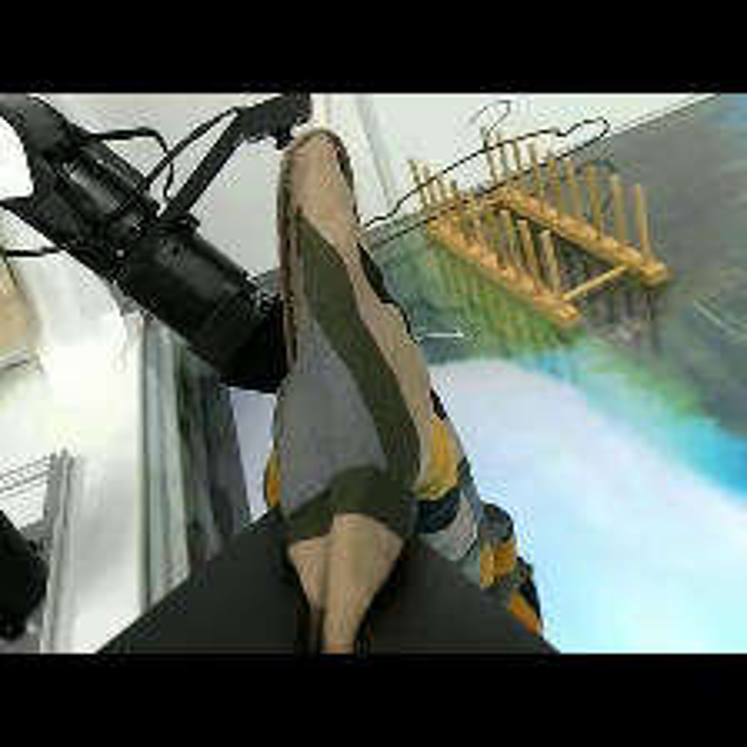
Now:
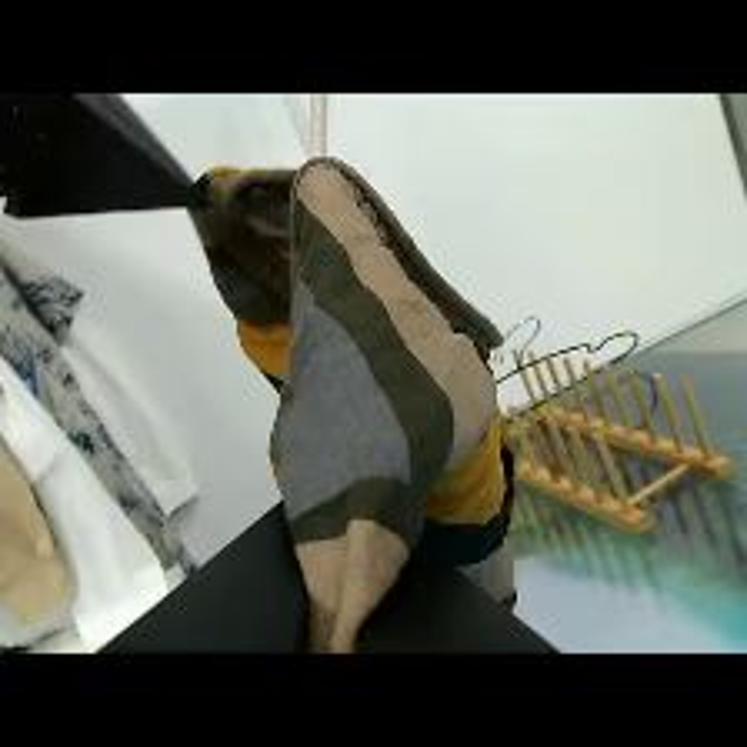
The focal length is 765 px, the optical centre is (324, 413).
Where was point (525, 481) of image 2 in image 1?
[474, 265]
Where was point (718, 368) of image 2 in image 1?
[677, 164]
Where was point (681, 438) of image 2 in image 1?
[625, 239]
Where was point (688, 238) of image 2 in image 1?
out of view
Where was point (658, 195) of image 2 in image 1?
out of view
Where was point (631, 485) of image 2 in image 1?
[572, 279]
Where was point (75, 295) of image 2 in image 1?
out of view
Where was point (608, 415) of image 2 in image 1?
[562, 206]
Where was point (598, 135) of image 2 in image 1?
out of view
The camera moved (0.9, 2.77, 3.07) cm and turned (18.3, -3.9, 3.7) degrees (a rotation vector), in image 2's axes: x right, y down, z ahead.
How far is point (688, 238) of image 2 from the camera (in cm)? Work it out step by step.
Match in image 1: out of view, so can't triangulate
Depth ≈ 119.7 cm
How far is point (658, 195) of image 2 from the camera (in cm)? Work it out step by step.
Match in image 1: out of view, so can't triangulate
Depth ≈ 117.9 cm
